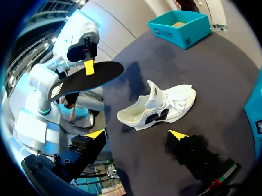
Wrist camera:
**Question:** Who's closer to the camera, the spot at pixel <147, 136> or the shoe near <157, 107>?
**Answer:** the shoe near <157, 107>

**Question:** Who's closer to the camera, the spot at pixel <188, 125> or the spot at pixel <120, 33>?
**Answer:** the spot at pixel <188, 125>

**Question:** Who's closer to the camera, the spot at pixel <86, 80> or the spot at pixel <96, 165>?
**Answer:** the spot at pixel <86, 80>

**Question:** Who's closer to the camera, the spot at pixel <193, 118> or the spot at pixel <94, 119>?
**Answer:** the spot at pixel <193, 118>

